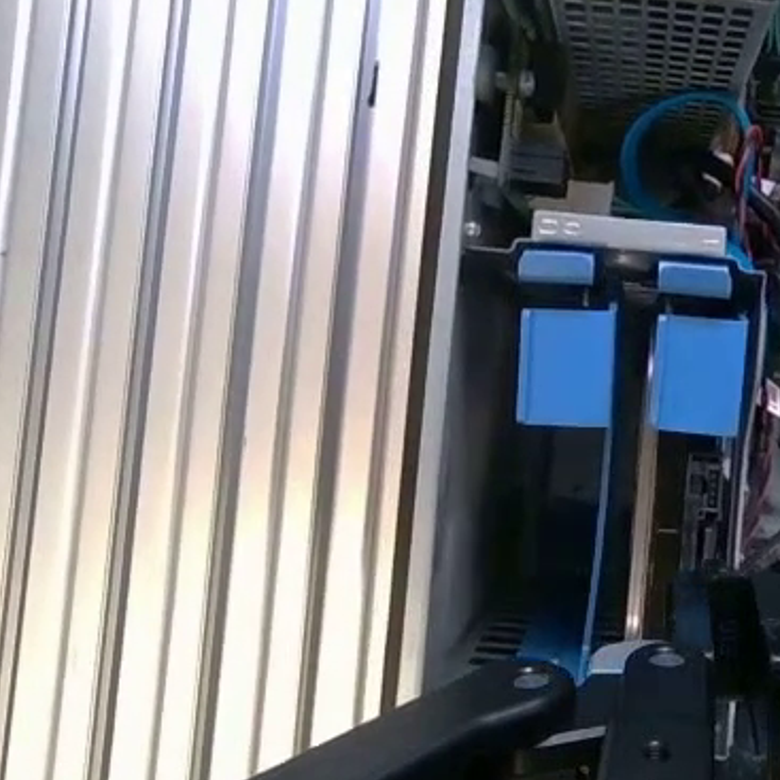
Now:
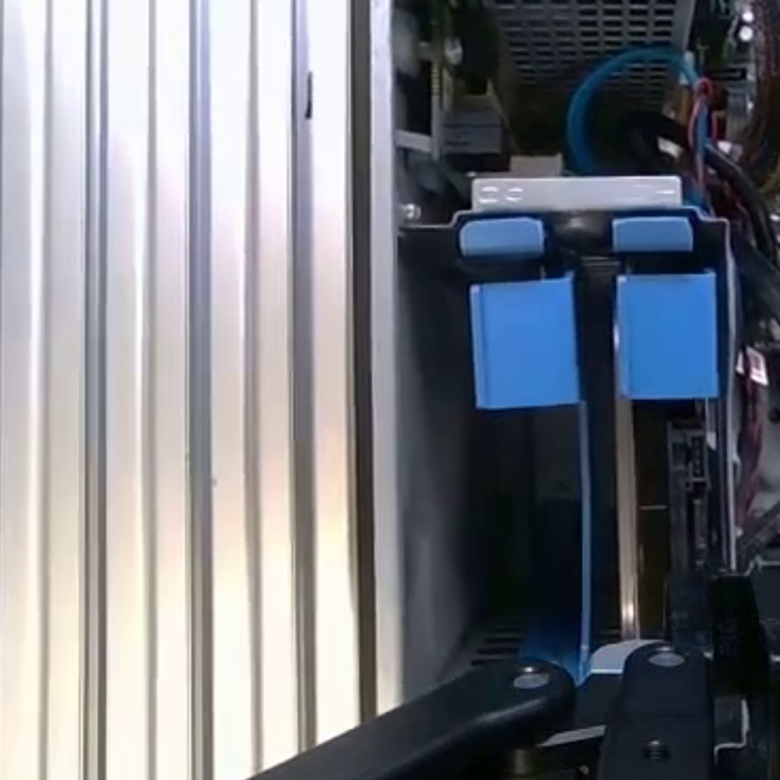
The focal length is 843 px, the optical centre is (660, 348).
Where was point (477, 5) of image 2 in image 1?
[552, 40]
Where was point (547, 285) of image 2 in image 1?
[593, 316]
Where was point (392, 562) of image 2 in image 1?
[425, 556]
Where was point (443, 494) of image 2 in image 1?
[469, 490]
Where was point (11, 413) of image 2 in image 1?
[62, 358]
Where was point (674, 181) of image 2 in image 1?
[720, 231]
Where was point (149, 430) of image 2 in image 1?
[190, 388]
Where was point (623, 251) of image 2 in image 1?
[666, 292]
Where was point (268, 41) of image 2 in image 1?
[341, 29]
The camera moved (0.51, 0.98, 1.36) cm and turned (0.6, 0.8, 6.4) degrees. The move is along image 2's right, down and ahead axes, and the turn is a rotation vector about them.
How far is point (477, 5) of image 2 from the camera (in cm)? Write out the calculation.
Match in image 1: (552, 40)
Lens distortion: small
With the camera's turn undone = (552, 40) rotated by (-0.6, -0.8, -6.4) degrees = (507, 64)
Disparity in y = 64 - 5 = 59 px
Pixels from centre = 64 - 348 = -284 px
Depth = (focal length * move down - pixels from centre * move ahead) / disparity = (843 * 0.98 - (-284) * 1.36) / 59 = (826.14 - (-386.24)) / 59 = 1212.38 / 59 = 20.5 cm
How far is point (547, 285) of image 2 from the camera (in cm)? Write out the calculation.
Match in image 1: (593, 316)
Lens distortion: small
With the camera's turn undone = (593, 316) rotated by (-0.6, -0.8, -6.4) degrees = (579, 333)
Disparity in y = 333 - 285 = 48 px
Pixels from centre = 333 - 348 = -15 px
Depth = (focal length * move down - pixels from centre * move ahead) / disparity = (843 * 0.98 - (-15) * 1.36) / 48 = (826.14 - (-20.4)) / 48 = 846.54 / 48 = 17.6 cm
